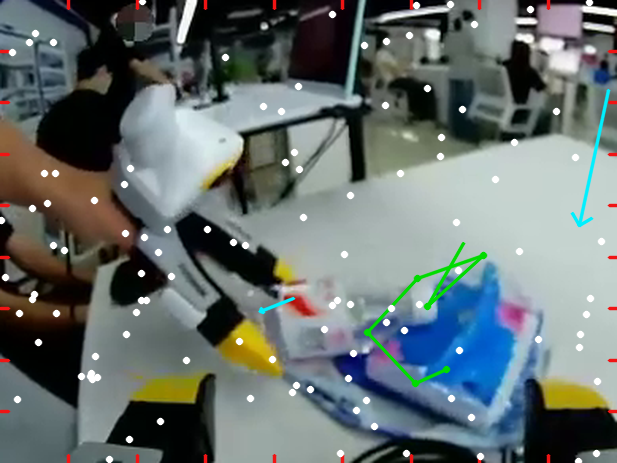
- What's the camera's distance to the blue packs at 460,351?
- About 0.191 meters.
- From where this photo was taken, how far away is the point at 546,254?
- About 0.325 meters.
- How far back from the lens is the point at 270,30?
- About 4.527 meters.
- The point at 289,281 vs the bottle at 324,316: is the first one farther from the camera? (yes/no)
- Yes.
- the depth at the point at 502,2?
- About 3.762 meters.
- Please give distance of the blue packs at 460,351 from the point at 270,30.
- About 5.424 meters.
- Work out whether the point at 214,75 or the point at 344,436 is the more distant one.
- The point at 214,75.
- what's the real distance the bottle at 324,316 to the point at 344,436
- About 0.088 meters.
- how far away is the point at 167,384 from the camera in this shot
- About 0.098 meters.
